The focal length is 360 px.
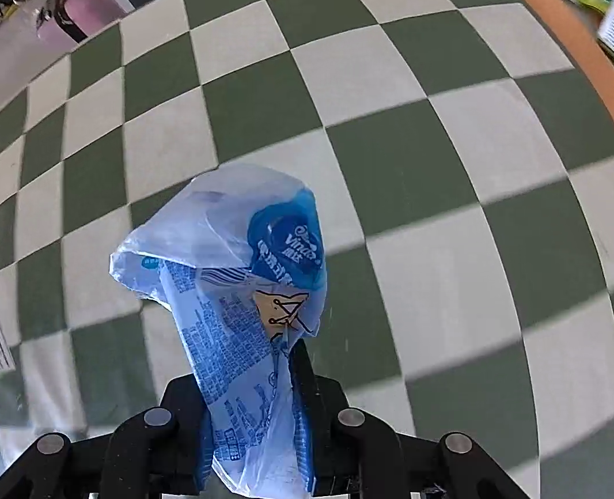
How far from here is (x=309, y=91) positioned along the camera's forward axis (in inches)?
9.09

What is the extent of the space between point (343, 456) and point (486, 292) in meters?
0.15

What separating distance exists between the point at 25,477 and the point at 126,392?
0.18 metres

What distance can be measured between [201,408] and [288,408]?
0.074 feet

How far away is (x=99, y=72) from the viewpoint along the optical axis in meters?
0.29

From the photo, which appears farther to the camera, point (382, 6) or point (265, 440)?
point (382, 6)

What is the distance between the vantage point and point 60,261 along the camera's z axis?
238 millimetres

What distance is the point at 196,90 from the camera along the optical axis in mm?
250

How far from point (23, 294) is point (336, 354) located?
27.1cm

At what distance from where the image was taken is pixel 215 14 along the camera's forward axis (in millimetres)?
271

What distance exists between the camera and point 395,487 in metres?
0.06

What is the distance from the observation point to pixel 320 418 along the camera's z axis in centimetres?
7.8

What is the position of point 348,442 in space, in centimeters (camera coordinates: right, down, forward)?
(1.1, 4.3, 7.1)

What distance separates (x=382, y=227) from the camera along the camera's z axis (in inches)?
7.89

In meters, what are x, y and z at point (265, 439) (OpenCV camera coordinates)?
(-0.009, 0.049, 0.082)

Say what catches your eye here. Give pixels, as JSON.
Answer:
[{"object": "crumpled blue-and-clear plastic wrapper", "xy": [244, 294]}]

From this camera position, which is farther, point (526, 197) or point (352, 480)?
point (526, 197)

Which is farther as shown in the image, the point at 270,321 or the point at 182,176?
the point at 182,176
